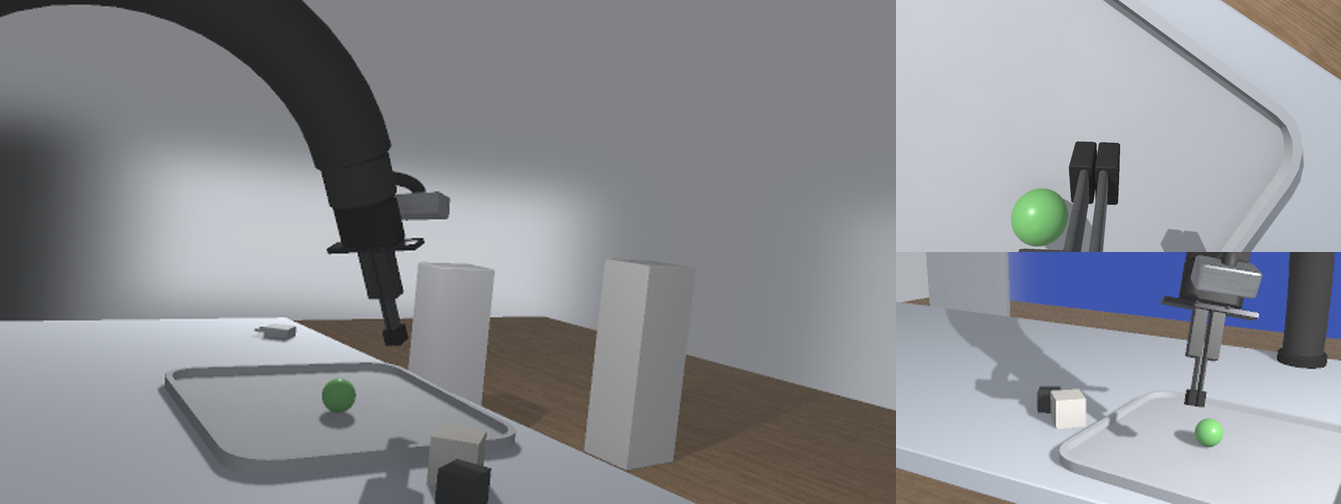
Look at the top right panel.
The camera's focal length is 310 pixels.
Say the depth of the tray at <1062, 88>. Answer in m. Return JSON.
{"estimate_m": 0.190}
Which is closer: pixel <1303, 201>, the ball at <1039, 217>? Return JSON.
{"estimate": "ball at <1039, 217>"}
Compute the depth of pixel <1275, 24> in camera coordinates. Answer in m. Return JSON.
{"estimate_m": 1.007}
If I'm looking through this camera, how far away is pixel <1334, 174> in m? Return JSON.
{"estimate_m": 0.230}
